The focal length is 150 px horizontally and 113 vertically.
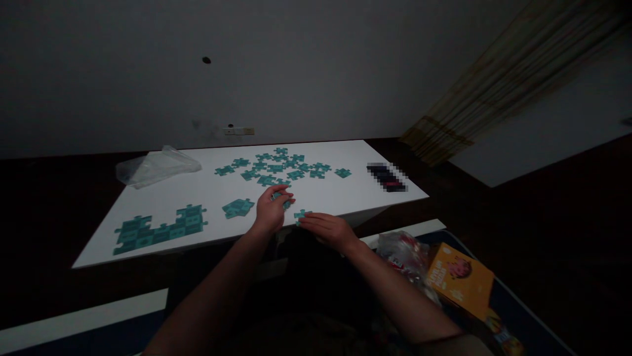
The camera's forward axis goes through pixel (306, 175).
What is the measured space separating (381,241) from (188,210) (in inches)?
27.17

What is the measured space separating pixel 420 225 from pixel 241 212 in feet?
2.636

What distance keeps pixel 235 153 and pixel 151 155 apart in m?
0.268

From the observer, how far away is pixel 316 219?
37.8 centimetres

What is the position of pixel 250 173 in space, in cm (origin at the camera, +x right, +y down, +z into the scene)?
(-18.8, -1.0, 51.2)

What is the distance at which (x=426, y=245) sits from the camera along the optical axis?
2.096 ft

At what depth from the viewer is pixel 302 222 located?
389 mm

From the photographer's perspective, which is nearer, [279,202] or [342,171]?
[279,202]

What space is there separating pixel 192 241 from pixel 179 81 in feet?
5.018

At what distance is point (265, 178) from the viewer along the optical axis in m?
0.500

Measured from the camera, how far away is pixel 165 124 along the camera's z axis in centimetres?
115.8

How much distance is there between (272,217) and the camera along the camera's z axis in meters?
0.324

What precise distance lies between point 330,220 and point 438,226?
0.703 m

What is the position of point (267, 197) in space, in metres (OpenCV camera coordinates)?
(-0.093, 0.068, 0.368)

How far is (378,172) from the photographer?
56.4cm

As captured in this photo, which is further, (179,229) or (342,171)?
(342,171)

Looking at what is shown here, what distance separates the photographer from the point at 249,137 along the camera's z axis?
56.76 inches

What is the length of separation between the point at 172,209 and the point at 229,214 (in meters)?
0.145

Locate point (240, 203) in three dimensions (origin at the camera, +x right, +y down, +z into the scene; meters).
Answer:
(-0.178, 0.097, 0.415)

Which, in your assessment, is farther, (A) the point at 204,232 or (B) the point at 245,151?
(B) the point at 245,151

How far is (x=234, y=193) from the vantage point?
444mm
